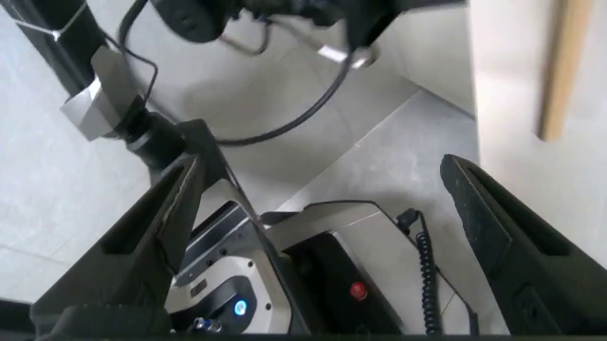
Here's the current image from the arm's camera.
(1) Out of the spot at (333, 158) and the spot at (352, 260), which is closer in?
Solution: spot at (352, 260)
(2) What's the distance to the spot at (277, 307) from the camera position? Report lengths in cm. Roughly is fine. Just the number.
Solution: 34
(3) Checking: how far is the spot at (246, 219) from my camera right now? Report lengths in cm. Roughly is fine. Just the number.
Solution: 43
